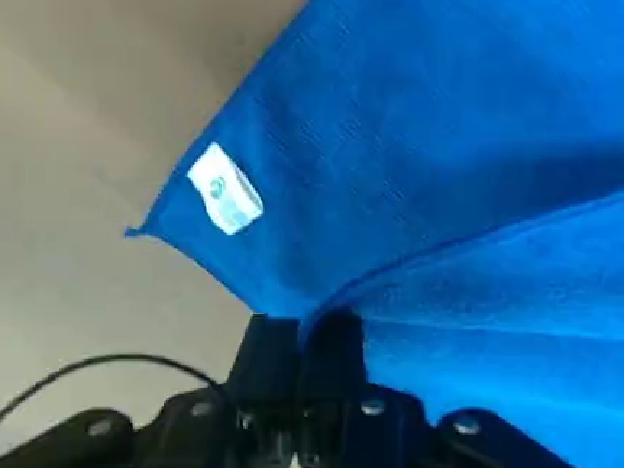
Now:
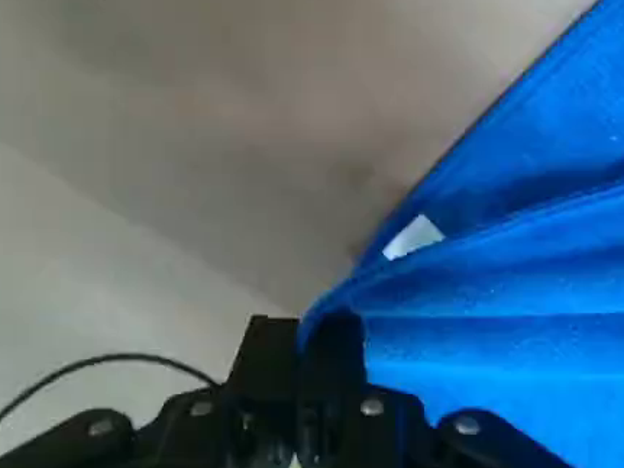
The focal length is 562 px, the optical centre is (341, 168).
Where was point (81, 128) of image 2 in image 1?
out of view
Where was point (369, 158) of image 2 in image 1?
[166, 92]
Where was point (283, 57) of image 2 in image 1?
[91, 1]
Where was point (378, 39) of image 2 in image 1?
out of view
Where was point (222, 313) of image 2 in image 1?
[65, 222]
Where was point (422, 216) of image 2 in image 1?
[211, 146]
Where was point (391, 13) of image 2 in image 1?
out of view
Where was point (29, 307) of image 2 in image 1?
out of view
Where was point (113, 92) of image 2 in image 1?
out of view
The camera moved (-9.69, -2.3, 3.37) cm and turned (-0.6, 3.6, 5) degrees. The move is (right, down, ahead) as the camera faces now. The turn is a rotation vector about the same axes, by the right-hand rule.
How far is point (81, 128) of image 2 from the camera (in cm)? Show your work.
Same point in image 1: out of view, so can't triangulate
Estimated depth ≈ 19.0 cm
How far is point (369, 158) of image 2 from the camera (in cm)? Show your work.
Same point in image 1: (166, 92)
Lens distortion: small
Corrected for the turn = (166, 92) rotated by (0.6, -3.6, -5) degrees = (120, 102)
Parallax in x = 120 − 369 = -249 px
Pixels from centre = 120 − 341 = -221 px
Depth = (focal length × move right − pixels from centre × move ahead) ÷ parallax = (562 × (-9.69) − (-221) × 3.37) ÷ (-249) = (-5445.78 − (-744.77)) ÷ (-249) = -4701.01 ÷ (-249) = 18.9 cm
